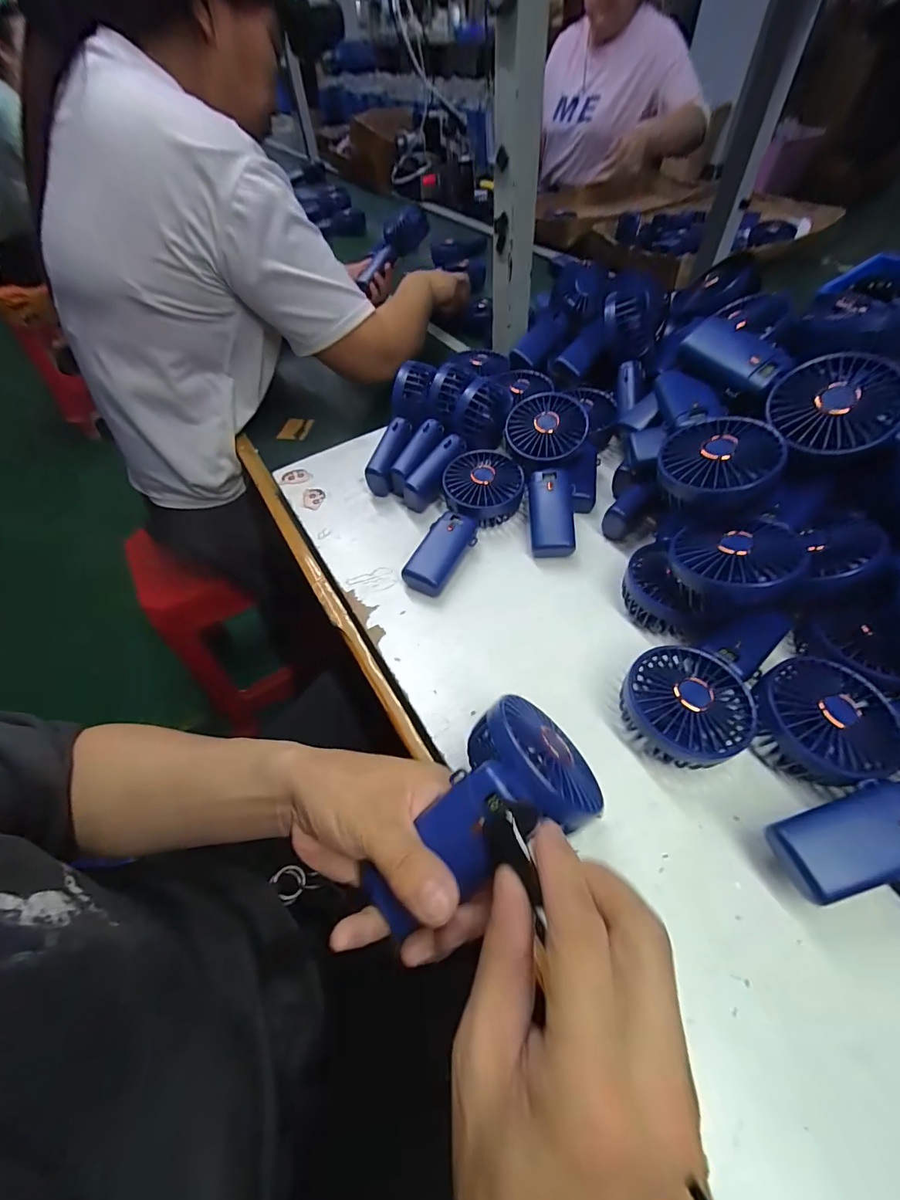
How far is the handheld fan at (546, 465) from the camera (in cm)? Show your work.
Opposite edges: (554, 390), (534, 557)
Physical span: about 17.7 cm
Apparent span = sqrt((554 - 534)^2 + (557 - 390)^2) = 168 px
Focal length: about 440 px
Depth = focal length * physical span / apparent span = 440 * 17.7 / 168 = 46.4 cm
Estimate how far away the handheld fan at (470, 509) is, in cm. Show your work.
Opposite edges: (496, 451), (432, 597)
Physical span: about 16.8 cm
Apparent span = sqrt((496 - 432)^2 + (597 - 451)^2) = 159 px
Depth = focal length * physical span / apparent span = 440 * 16.8 / 159 = 46.5 cm
